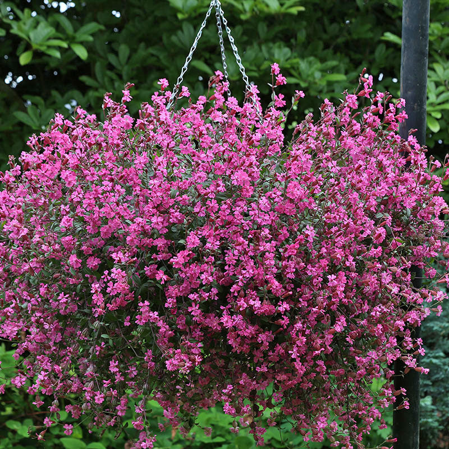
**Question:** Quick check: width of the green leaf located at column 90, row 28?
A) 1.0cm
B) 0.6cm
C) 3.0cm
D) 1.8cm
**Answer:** C

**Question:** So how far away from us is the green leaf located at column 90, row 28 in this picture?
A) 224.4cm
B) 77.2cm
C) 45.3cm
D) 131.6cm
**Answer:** A

